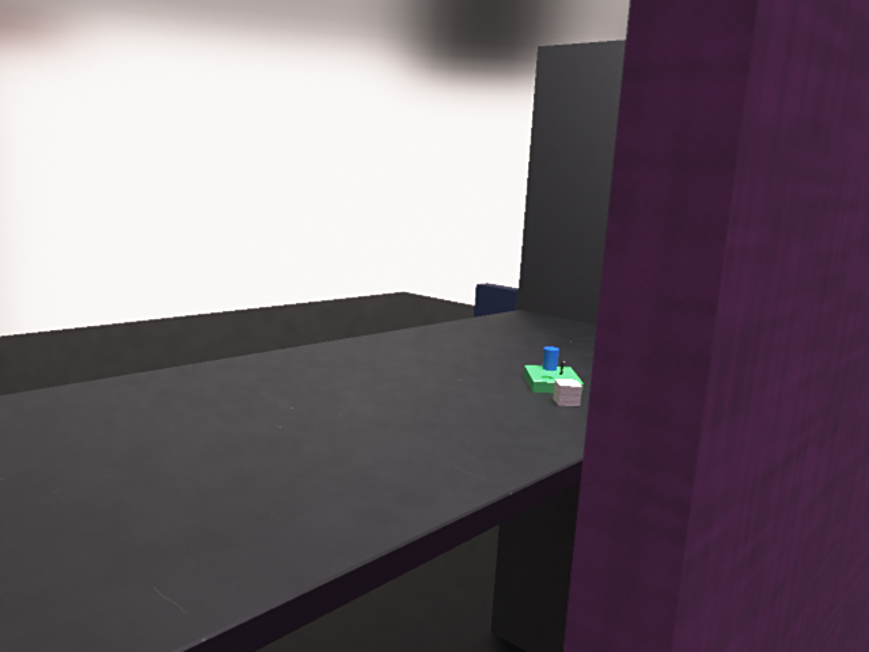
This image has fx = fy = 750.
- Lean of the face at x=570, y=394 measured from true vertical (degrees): 0
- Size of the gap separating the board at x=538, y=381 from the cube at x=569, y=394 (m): 0.032
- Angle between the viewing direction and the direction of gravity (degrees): 79
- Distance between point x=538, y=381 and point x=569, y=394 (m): 0.072
